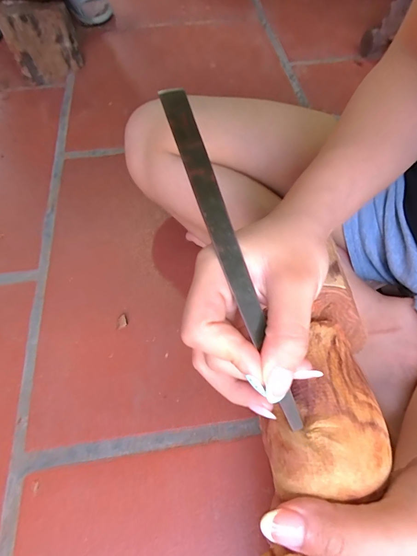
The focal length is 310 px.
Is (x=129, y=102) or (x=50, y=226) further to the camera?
(x=129, y=102)

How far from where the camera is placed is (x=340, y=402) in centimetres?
15.9

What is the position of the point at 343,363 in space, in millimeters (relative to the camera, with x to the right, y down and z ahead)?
(78, 50, 177)

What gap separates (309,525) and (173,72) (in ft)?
2.934

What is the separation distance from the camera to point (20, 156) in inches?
23.75

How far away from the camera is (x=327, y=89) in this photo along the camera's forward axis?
2.308ft

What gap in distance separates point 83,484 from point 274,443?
288 mm

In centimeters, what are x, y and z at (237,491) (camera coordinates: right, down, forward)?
(3.1, 23.2, 33.4)

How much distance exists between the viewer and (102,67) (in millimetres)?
728

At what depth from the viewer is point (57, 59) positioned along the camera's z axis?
2.360 ft

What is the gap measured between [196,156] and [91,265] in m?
0.357

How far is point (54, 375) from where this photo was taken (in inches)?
15.45

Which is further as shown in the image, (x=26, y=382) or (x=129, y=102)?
(x=129, y=102)

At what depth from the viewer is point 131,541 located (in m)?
0.313

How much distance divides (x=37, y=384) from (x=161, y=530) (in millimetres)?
222

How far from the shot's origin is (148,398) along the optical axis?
38.0cm

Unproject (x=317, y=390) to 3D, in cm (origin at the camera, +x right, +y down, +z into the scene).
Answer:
(5.9, 6.0, 16.6)

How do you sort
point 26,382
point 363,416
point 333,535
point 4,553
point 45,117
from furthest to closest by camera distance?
point 45,117
point 26,382
point 4,553
point 363,416
point 333,535

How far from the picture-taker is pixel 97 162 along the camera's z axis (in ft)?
1.934

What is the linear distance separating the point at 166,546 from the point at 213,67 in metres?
0.922

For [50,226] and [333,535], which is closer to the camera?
[333,535]

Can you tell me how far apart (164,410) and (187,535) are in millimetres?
122

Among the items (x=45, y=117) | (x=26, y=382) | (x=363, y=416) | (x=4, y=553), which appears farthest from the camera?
(x=45, y=117)
